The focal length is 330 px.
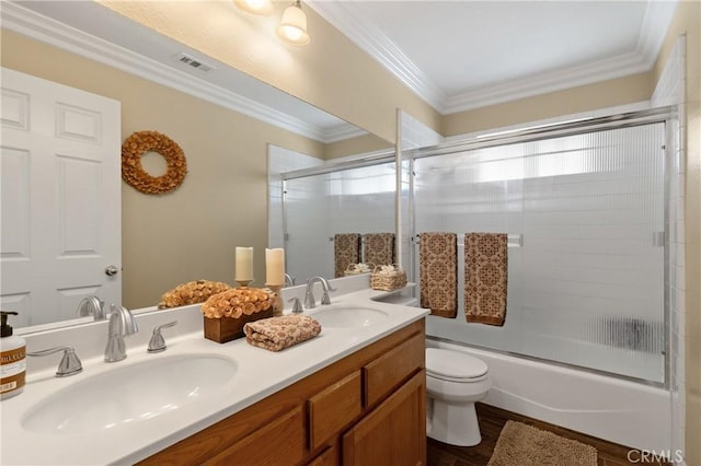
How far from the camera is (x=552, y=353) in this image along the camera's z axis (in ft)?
7.34

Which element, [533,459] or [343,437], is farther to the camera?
[533,459]

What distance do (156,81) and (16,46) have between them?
0.34 meters

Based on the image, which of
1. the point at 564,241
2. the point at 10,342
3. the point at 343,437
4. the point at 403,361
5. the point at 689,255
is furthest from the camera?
the point at 564,241

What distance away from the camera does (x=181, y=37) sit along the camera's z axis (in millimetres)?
1187

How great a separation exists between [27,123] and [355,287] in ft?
5.22

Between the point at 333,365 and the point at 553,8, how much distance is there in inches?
90.1

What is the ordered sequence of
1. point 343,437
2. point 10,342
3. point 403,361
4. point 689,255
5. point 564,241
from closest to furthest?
point 10,342 < point 343,437 < point 403,361 < point 689,255 < point 564,241

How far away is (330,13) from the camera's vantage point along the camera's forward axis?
185 cm

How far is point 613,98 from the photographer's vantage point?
254 cm

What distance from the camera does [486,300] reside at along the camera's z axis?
2268 millimetres

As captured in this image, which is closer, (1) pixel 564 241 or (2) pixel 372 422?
(2) pixel 372 422

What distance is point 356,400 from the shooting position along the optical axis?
1044 millimetres

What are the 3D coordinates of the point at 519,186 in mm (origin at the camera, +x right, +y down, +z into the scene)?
(1226, -337, 2379)

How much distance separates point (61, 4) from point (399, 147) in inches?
77.8

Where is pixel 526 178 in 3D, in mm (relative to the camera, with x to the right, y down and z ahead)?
(1263, -389, 2359)

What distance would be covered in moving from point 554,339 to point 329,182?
1.88 meters

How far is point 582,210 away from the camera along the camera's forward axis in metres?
2.18

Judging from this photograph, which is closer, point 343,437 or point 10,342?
point 10,342

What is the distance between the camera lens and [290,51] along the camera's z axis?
163 cm

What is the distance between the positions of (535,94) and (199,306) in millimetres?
3066

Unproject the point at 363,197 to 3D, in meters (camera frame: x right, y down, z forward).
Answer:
(0.09, -0.24, 2.24)

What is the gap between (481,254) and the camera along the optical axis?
2285mm
